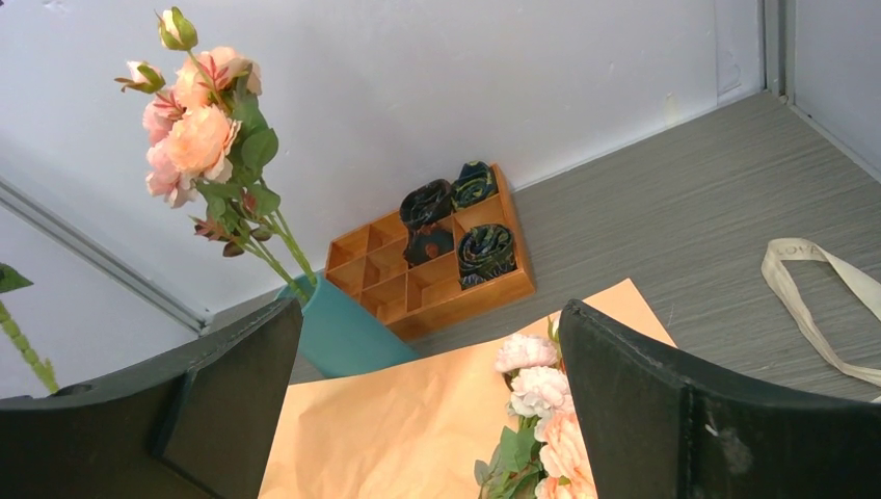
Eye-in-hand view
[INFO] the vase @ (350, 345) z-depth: 48.0 centimetres
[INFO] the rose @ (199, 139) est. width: 5.3 centimetres
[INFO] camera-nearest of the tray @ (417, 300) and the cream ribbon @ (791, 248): the cream ribbon
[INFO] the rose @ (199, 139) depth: 37.2 centimetres
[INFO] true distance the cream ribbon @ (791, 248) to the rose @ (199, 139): 56.7 centimetres
